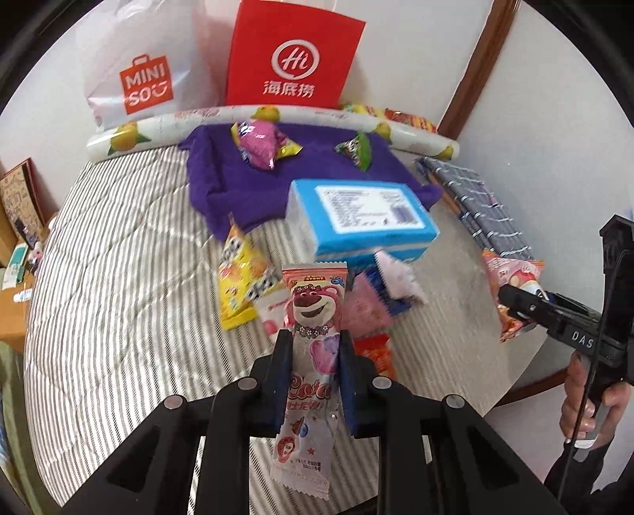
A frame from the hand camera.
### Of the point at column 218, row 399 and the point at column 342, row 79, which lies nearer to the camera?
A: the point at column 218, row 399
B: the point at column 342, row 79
A

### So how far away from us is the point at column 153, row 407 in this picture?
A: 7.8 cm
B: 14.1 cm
B

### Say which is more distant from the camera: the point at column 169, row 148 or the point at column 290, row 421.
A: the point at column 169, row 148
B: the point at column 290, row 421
A

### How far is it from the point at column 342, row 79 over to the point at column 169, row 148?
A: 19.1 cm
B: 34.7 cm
B

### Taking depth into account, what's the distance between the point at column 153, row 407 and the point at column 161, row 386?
2.1 cm

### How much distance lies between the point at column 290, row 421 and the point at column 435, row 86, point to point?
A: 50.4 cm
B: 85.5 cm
B

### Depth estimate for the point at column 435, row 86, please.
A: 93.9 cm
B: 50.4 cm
B

